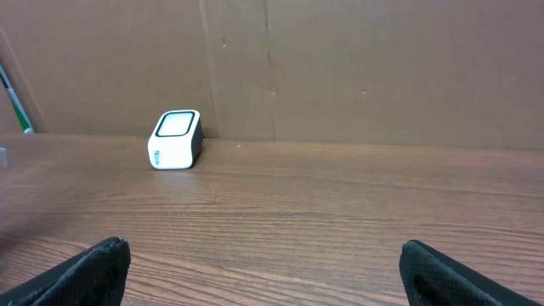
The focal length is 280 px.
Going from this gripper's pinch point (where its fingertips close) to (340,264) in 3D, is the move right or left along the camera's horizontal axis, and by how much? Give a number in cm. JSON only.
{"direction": "right", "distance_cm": 8.2}

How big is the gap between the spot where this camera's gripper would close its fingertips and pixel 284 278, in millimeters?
236

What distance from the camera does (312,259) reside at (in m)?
0.33

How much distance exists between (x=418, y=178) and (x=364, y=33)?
0.927 ft

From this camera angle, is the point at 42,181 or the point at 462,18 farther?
the point at 42,181

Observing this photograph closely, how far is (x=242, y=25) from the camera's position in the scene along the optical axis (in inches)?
22.31

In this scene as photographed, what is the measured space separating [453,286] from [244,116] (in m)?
0.61

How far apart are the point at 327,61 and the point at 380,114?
15.5 centimetres

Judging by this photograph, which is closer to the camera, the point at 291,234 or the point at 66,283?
the point at 66,283

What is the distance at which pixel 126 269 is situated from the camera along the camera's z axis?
3.65 inches

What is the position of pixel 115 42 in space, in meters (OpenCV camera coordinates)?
(-0.380, -0.268, 0.672)

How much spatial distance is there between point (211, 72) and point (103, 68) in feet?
1.03

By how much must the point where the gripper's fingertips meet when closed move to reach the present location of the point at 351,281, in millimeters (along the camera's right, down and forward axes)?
(88, 105, 200)

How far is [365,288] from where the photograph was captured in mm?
286

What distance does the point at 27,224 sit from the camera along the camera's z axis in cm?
42.7

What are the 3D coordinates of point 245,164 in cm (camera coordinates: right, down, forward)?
(-4.9, 2.5, 56.0)

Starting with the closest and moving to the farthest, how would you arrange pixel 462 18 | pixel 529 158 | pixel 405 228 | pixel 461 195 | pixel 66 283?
pixel 66 283 < pixel 405 228 < pixel 461 195 < pixel 462 18 < pixel 529 158

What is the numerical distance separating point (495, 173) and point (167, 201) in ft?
1.82

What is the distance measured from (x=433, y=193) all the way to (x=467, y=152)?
0.19 meters

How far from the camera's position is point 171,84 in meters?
0.68

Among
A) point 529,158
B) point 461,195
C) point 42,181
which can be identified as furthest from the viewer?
point 42,181

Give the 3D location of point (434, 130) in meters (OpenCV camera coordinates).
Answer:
(0.336, -0.044, 0.558)

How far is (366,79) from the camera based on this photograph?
1.804 ft

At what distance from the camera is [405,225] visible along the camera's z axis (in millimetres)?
365

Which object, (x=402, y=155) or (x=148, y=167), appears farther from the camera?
(x=148, y=167)

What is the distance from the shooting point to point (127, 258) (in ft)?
0.31

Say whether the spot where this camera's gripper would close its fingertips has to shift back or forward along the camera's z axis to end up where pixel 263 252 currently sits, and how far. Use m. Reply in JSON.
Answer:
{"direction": "forward", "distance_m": 0.248}
